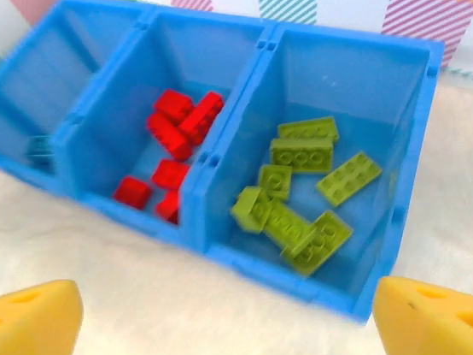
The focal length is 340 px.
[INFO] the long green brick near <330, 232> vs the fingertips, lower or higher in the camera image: higher
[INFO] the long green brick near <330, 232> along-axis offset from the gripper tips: 19.4 centimetres
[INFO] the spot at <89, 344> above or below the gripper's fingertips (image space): below
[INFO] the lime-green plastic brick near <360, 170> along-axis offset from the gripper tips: 24.9 centimetres
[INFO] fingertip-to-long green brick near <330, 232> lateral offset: right by 10.2 centimetres
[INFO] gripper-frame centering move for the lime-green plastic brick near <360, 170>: right by 14.4 centimetres, down by 8.4 centimetres
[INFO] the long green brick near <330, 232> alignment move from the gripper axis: right by 10.2 centimetres, down by 12.2 centimetres
